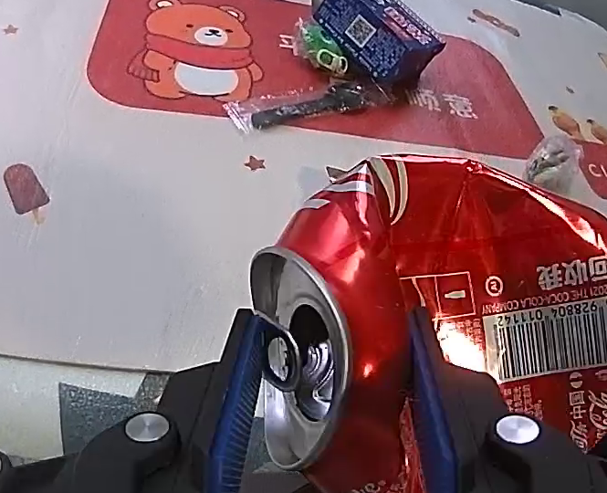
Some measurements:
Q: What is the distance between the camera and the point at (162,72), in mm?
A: approximately 374 mm
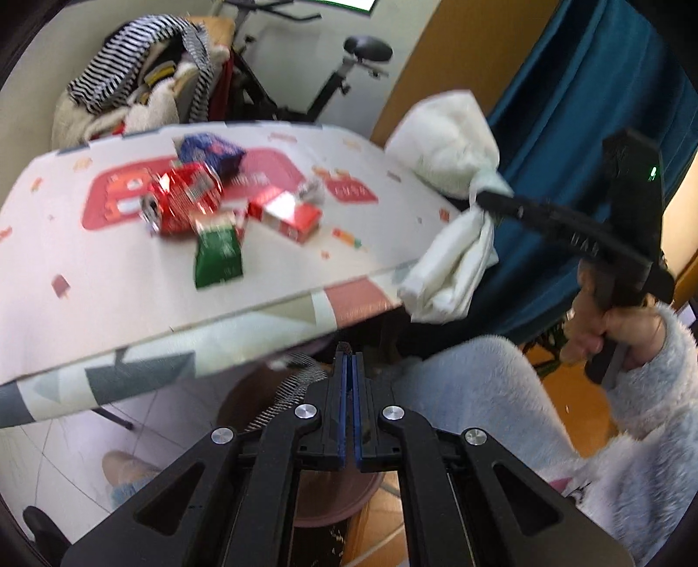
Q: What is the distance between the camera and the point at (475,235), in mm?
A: approximately 180 mm
